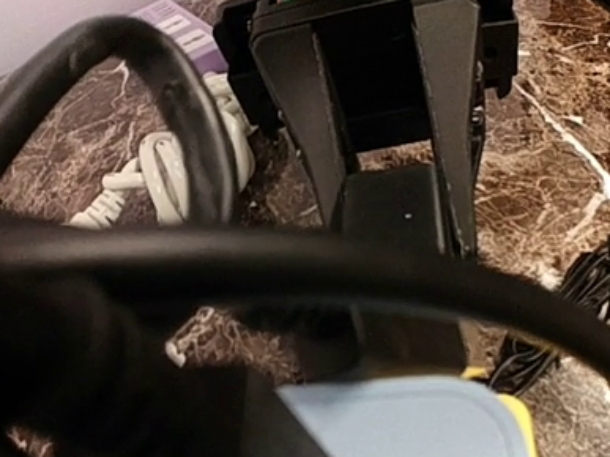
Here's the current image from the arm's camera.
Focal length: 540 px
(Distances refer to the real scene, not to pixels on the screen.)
Measure the straight-line distance from pixel (341, 14) to pixel (442, 218).
2.9in
Measure the straight-line distance from pixel (579, 268) to pixel (134, 175).
8.0in
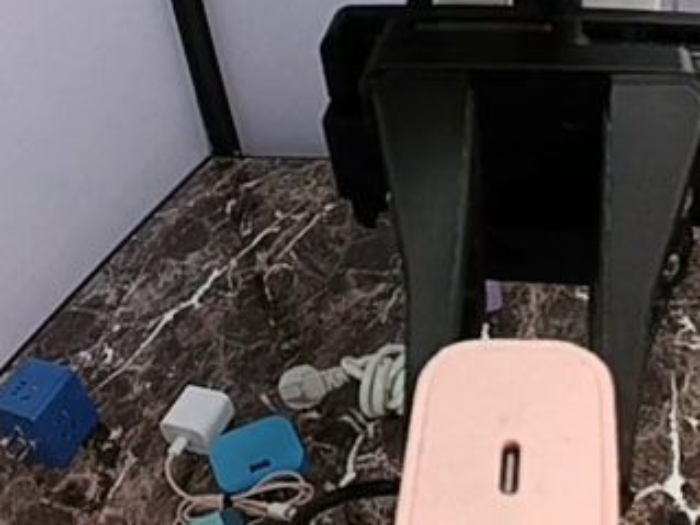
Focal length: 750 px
Measure the straight-line distance from pixel (437, 425) to pixel (696, 75).
3.4in
Measure the straight-line distance from pixel (106, 488) to pixel (672, 99).
20.5in
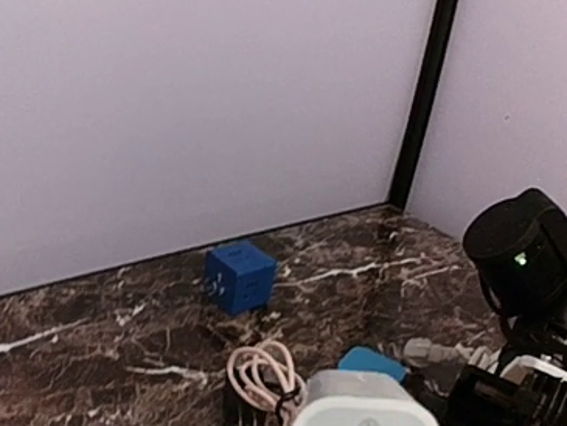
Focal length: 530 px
Measure the straight-line distance from pixel (499, 279) to pixel (438, 72).
29.5in
Measure the straight-line distance from pixel (131, 125) to pixel (226, 338).
10.9in
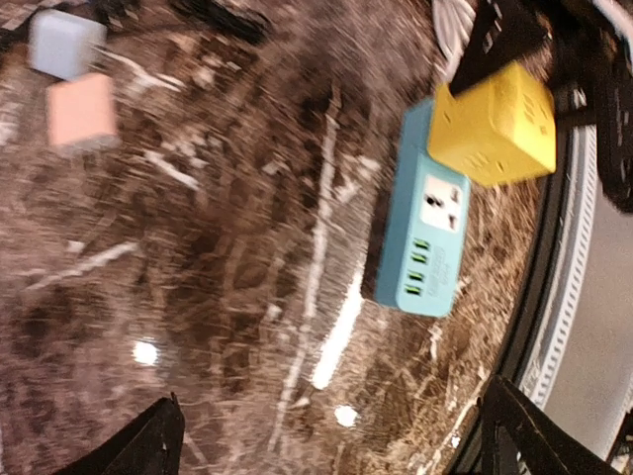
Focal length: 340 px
Measure the straight-line distance from pixel (191, 108) to pixel (356, 299).
6.9in
Measure the straight-line distance from pixel (326, 134) to pixel (480, 103).
4.4in
